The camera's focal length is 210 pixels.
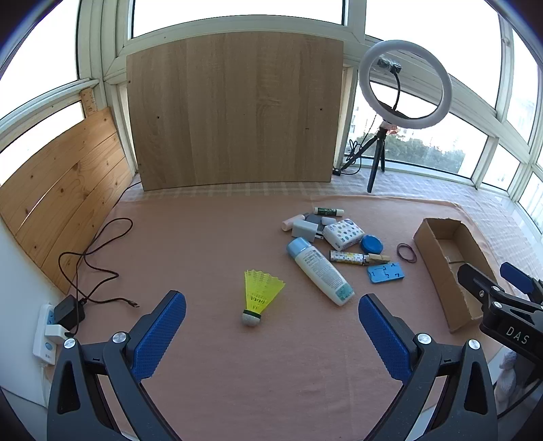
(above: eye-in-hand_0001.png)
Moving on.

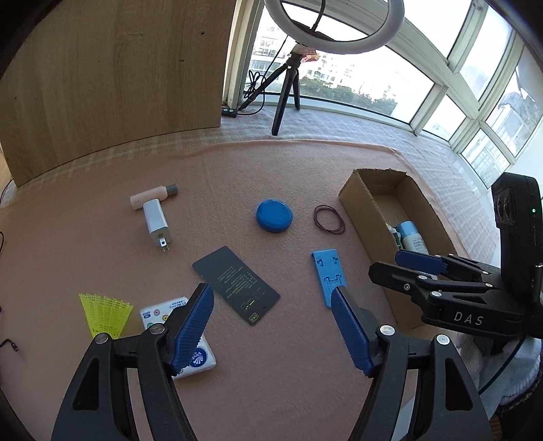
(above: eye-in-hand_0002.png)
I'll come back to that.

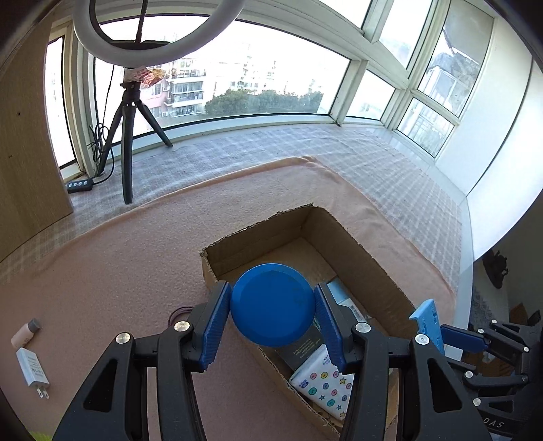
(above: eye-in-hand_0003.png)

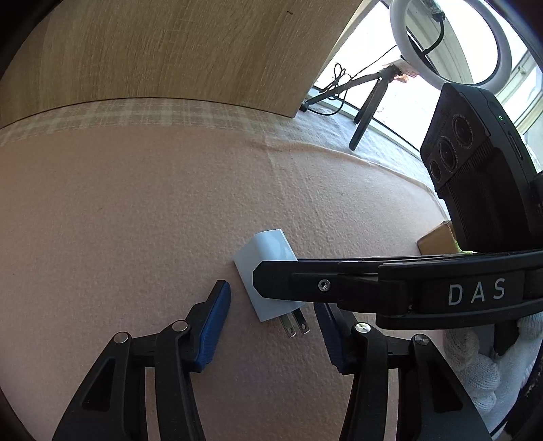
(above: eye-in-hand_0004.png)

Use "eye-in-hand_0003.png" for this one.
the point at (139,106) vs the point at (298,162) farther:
The point at (298,162).
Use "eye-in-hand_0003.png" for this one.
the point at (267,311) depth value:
4 in.
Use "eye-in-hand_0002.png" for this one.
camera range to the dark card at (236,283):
9 in.
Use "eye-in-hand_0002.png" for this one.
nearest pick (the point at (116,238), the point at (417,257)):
The point at (417,257).
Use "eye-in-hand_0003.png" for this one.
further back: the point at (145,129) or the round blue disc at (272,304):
The point at (145,129).
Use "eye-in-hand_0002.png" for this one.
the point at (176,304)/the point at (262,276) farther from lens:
The point at (262,276).
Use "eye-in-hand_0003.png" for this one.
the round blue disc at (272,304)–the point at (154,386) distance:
7 in.
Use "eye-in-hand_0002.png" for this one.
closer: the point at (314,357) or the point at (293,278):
The point at (314,357).
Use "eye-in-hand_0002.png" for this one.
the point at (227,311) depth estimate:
8 in.
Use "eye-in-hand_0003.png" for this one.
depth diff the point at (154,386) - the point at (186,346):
3 in.
